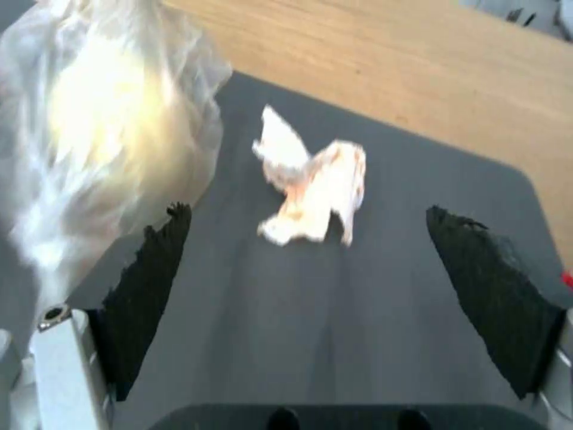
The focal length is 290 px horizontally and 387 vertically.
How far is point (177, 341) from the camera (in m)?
0.139
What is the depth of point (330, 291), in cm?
17.1
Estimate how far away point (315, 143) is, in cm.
22.2
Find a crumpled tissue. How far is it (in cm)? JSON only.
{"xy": [313, 181], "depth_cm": 18.0}
